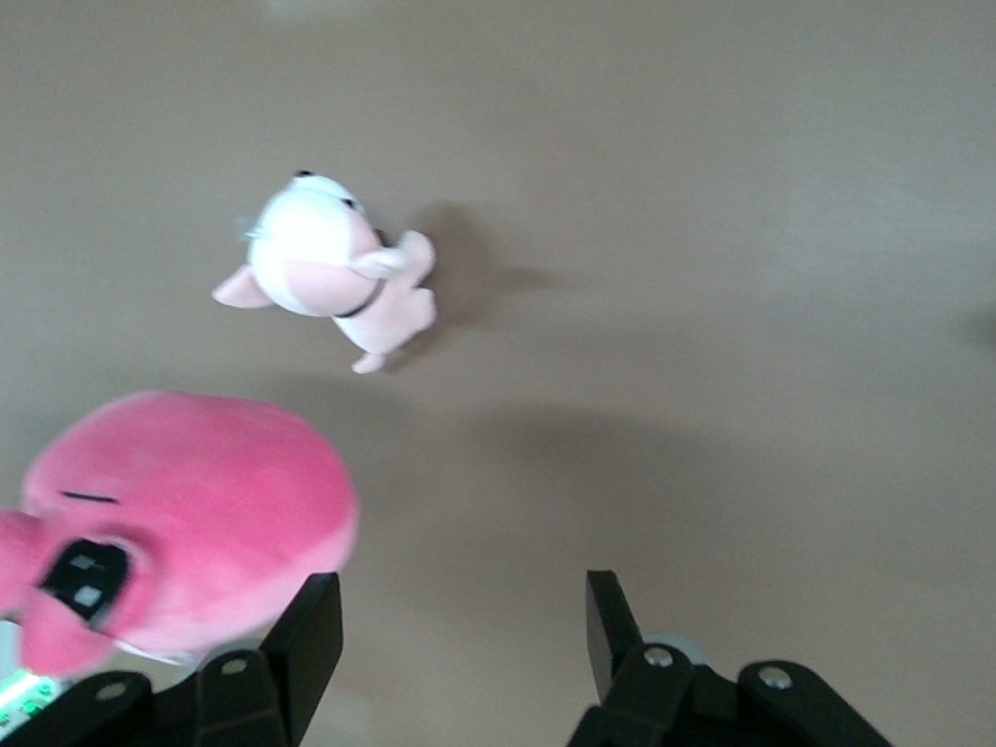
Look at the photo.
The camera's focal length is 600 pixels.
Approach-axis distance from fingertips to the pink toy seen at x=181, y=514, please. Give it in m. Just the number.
0.109
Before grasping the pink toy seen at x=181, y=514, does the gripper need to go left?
Yes
